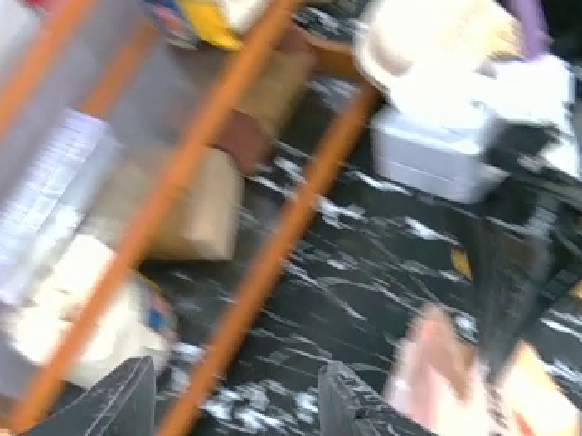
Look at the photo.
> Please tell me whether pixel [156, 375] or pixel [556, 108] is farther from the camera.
pixel [156, 375]
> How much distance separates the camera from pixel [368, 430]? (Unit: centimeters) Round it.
10 centimetres
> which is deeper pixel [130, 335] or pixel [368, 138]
pixel [368, 138]
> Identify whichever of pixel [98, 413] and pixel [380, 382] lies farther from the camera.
pixel [380, 382]
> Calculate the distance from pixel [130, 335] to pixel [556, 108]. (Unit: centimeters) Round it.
39 centimetres
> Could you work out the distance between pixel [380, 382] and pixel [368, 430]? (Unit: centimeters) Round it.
47 centimetres
